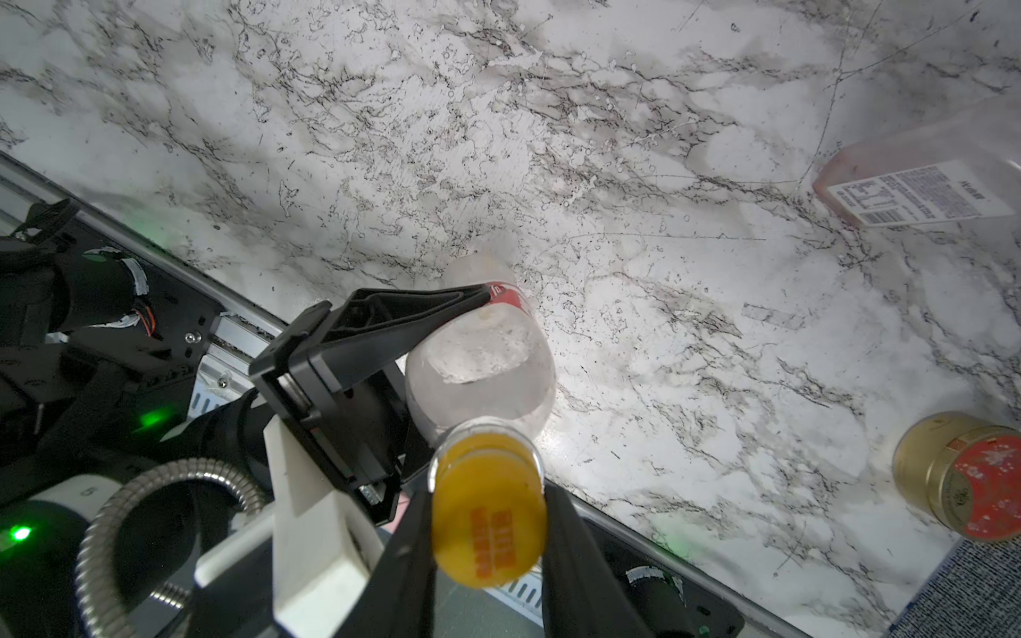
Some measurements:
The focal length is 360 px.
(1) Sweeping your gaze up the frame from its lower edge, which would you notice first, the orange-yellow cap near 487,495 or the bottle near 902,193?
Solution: The orange-yellow cap
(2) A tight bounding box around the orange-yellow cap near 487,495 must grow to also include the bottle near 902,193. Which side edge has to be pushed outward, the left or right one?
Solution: Right
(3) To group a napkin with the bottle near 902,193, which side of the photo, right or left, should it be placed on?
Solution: Right
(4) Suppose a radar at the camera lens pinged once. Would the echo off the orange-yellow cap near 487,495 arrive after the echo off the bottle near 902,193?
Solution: No
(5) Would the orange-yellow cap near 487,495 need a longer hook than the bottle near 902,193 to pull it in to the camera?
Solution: No
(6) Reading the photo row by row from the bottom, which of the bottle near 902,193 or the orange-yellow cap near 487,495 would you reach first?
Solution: The orange-yellow cap
